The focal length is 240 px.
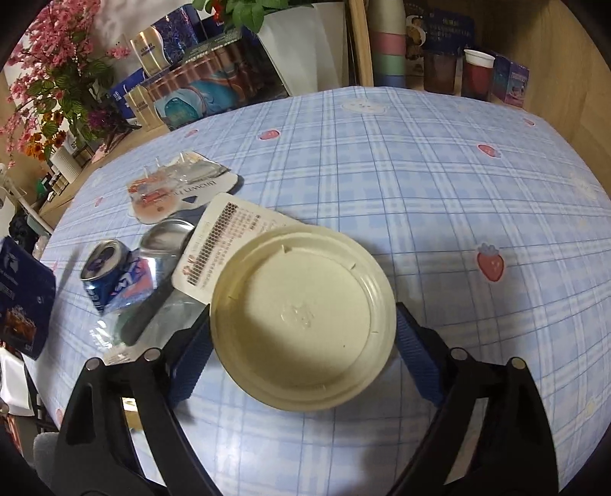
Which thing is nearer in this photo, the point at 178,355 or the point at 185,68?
the point at 178,355

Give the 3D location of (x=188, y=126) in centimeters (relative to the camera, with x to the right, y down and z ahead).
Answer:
(-23.1, -23.3, 37.9)

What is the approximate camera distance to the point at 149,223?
0.537ft

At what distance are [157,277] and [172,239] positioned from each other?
3.2cm

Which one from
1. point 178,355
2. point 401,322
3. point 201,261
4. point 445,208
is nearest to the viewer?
point 178,355

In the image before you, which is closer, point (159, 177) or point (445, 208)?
point (445, 208)

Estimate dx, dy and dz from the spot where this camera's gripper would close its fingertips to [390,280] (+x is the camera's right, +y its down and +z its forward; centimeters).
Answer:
(5.1, -1.5, 0.8)

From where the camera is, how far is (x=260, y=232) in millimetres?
136

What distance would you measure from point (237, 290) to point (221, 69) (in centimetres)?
40.8

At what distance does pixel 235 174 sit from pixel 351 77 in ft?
1.079

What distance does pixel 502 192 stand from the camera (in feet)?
0.513

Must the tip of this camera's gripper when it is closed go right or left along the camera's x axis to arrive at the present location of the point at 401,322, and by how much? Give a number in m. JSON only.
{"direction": "right", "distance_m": 0.043}

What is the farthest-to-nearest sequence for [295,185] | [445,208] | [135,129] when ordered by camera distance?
[135,129]
[295,185]
[445,208]

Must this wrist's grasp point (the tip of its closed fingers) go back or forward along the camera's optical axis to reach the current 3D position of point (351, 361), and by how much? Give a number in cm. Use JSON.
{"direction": "back", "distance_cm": 3.1}

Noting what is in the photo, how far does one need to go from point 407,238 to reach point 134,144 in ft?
2.594

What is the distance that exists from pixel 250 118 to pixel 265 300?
310 mm

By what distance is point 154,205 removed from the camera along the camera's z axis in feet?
0.598

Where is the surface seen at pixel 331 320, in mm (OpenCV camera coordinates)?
(12, 36, 109)

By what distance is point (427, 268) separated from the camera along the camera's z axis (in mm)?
136

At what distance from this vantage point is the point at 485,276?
0.123 metres

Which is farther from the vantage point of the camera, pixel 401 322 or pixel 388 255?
pixel 388 255

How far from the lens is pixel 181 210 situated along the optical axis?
18.1 centimetres

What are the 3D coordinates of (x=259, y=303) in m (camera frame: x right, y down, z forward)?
(-0.024, 0.030, 0.114)

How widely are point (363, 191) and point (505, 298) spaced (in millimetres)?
136

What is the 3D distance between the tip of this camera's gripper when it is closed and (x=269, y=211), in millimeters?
64

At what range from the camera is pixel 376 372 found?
0.297 feet

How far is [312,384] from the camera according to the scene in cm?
9.5
